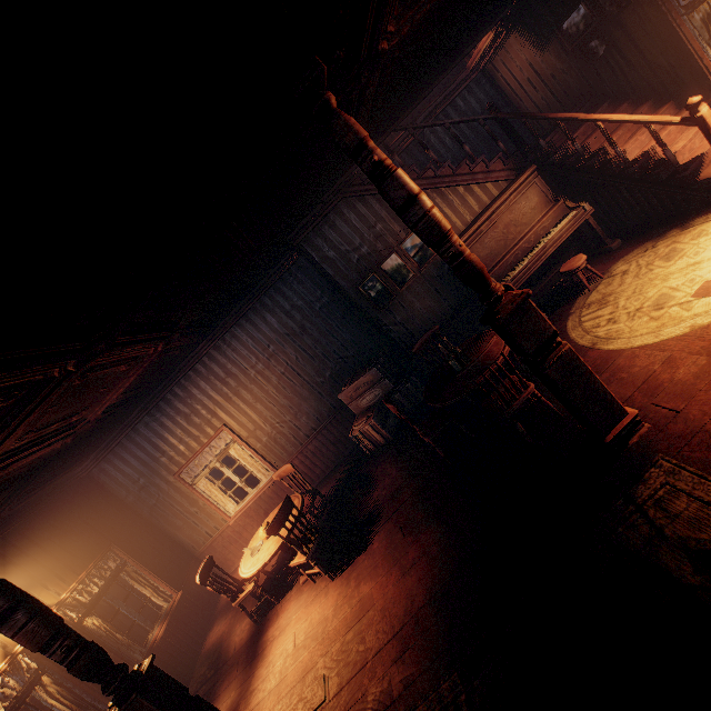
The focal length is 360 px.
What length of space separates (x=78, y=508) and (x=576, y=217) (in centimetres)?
1022

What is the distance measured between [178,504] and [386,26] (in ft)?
28.8

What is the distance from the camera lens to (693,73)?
495cm

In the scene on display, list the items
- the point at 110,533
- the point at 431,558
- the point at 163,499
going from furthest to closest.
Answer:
the point at 163,499 > the point at 110,533 > the point at 431,558

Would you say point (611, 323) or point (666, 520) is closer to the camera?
point (666, 520)

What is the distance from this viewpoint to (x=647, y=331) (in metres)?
3.88

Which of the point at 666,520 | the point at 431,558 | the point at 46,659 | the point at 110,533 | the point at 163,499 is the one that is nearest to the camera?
the point at 666,520

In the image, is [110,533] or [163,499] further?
[163,499]

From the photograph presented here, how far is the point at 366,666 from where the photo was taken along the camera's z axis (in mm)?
3461

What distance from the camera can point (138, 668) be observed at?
10.0ft

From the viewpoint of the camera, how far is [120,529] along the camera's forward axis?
707 centimetres

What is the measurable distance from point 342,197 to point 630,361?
15.8 feet

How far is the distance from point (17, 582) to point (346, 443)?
5.64 m

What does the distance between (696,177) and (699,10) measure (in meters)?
1.96

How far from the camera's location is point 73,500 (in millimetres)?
6789

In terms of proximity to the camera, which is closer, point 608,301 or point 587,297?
point 608,301

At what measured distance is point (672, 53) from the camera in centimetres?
495

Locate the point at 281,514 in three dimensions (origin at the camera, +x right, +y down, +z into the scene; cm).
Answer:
(-100, 216, 481)

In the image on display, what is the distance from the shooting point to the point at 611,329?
4.35m

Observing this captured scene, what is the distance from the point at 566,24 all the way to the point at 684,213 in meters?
3.54

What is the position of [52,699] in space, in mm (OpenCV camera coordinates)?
(-3775, 4288, 4434)

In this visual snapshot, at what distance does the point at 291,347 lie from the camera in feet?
25.2

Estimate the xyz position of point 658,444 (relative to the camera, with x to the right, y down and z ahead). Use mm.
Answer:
(2470, 730, 2900)
